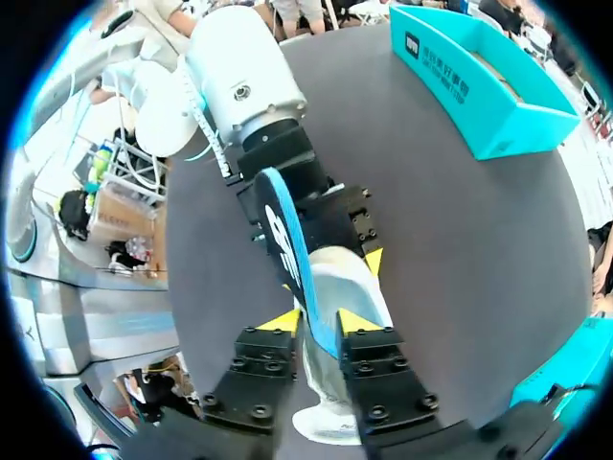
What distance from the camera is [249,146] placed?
6.36 inches

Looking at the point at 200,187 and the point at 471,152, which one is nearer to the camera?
the point at 471,152

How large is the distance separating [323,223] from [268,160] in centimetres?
8.5

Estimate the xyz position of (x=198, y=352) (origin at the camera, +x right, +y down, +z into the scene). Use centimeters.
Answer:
(-24.5, 23.4, 30.1)

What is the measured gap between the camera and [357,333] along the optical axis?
8.6 cm

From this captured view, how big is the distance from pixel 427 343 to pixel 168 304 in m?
0.813

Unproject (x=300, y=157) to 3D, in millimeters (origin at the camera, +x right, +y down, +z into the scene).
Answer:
(-16, -63, 154)

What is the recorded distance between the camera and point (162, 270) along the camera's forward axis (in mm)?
1378

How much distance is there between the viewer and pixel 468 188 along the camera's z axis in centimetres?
23.5

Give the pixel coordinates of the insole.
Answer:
(288, 241)

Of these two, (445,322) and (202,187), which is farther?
(202,187)

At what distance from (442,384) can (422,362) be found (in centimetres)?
6.0

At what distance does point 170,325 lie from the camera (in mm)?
524

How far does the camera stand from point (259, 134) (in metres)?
0.154

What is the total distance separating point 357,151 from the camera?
0.289 meters

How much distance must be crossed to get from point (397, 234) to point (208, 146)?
291 mm

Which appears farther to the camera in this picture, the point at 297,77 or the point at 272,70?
the point at 297,77

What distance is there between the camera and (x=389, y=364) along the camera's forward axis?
0.067 m
